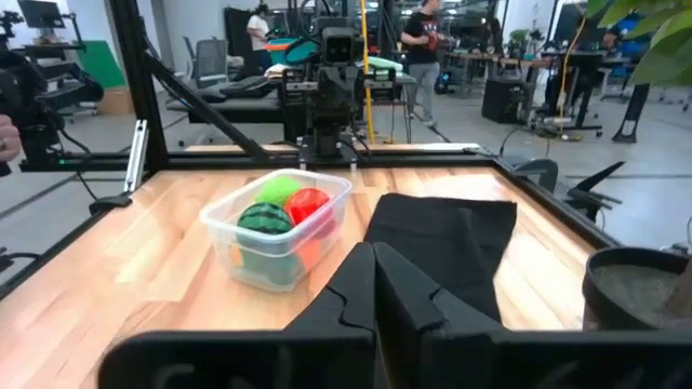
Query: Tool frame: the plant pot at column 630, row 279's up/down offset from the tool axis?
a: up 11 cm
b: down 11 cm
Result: b
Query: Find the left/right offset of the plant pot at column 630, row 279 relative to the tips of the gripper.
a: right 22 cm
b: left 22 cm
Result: a
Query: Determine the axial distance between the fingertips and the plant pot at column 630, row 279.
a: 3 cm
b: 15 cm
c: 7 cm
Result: b
